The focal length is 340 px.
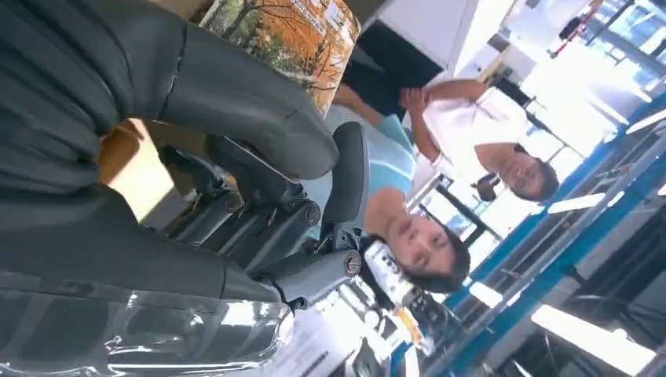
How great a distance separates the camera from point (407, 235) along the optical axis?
0.91 m

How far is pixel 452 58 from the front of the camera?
0.54 m

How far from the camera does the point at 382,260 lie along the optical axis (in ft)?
6.62

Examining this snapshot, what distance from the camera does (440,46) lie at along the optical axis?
0.54 meters

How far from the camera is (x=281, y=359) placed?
23.773 feet

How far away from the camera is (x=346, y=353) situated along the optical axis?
7.14m

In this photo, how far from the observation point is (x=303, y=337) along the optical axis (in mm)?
7308

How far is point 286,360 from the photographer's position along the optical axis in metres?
7.23

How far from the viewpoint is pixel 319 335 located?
7282 mm
